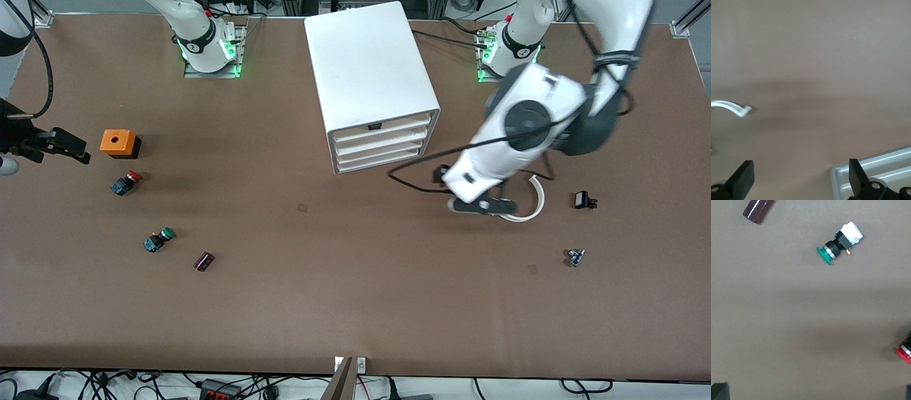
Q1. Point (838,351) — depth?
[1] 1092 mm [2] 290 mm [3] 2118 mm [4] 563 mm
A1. 4

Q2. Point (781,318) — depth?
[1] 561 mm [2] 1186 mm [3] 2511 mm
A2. 1

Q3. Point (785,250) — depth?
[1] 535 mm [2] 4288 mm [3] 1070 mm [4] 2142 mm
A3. 1

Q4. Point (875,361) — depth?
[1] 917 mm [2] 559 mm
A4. 2

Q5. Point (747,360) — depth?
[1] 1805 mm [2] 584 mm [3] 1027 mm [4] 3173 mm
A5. 2

